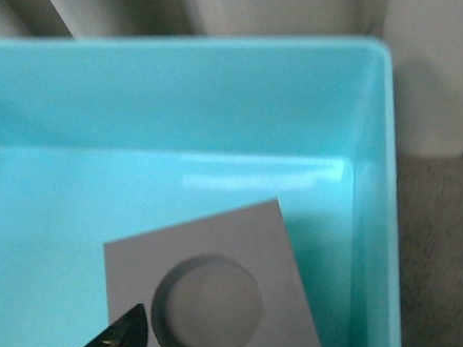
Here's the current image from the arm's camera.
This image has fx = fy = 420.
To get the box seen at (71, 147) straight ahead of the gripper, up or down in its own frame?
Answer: down
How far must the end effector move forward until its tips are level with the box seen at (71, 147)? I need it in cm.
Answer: 24.7
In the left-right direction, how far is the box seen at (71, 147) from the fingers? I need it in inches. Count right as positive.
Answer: -6.6
